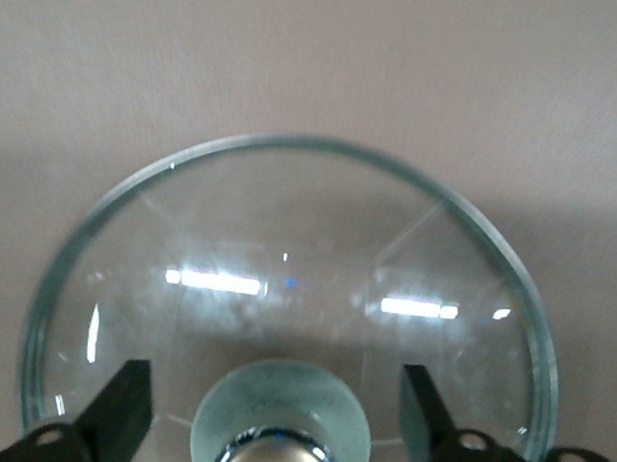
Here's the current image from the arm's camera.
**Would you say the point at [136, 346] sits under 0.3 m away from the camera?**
Yes.

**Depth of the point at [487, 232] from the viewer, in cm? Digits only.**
22.0

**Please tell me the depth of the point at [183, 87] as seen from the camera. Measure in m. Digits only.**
0.213

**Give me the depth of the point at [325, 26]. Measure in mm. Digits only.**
209

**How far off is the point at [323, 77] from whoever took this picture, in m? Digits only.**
0.212

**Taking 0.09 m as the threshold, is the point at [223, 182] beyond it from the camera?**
Yes.

